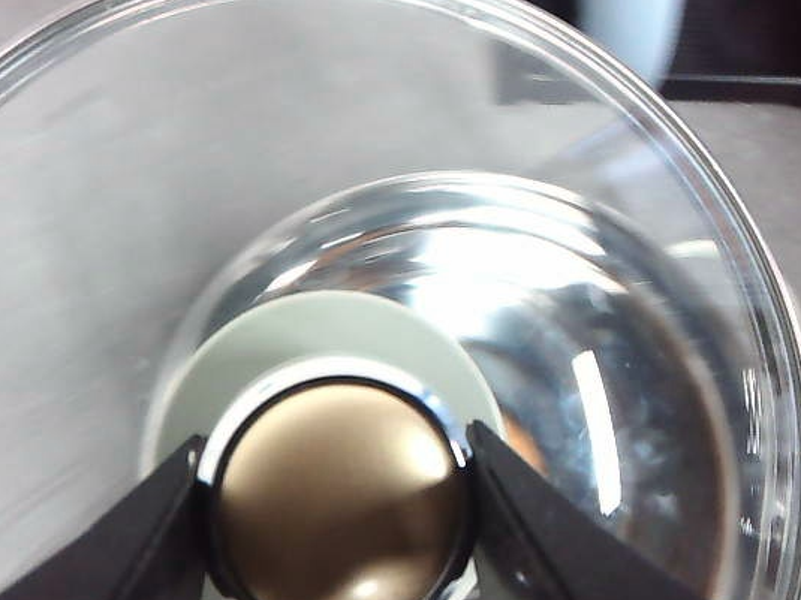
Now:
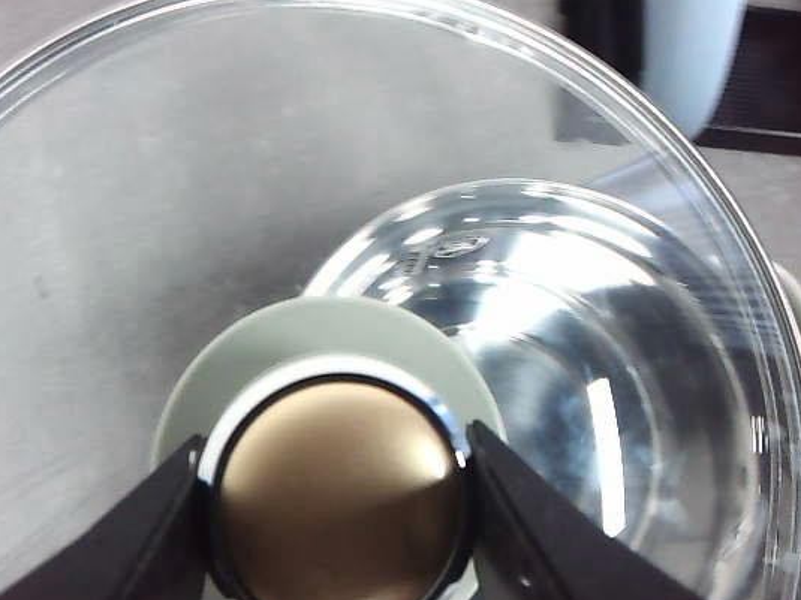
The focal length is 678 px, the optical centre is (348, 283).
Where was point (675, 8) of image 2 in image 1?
out of view
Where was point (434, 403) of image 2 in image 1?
moved
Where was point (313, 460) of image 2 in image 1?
moved
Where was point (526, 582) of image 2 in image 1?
on the gripper
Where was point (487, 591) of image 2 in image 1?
on the gripper
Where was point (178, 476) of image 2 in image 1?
on the gripper
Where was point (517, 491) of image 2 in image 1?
on the gripper
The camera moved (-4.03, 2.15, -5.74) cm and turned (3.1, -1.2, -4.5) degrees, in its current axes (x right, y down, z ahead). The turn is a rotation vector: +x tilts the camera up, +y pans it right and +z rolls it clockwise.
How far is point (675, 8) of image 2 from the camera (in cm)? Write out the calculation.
Match in image 1: out of view, so can't triangulate
Depth ~ 35.9 cm
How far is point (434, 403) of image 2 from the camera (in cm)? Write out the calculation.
Match in image 1: it moved, so can't triangulate
Depth ~ 11.1 cm
